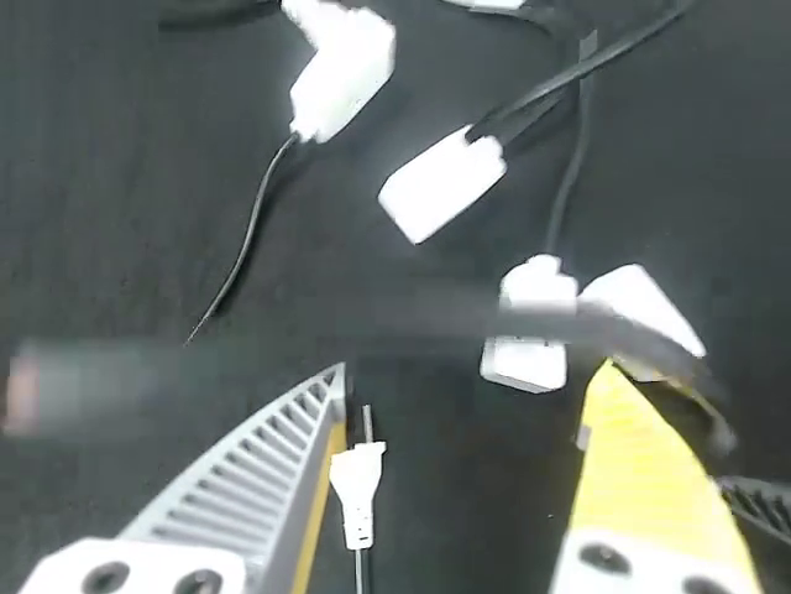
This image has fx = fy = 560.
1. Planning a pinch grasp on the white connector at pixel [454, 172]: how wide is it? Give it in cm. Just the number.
3.0
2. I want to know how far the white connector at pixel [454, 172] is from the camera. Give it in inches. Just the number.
9.3
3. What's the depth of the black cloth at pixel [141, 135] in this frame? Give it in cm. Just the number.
24.7
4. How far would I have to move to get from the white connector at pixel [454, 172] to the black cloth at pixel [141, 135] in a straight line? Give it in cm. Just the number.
13.7
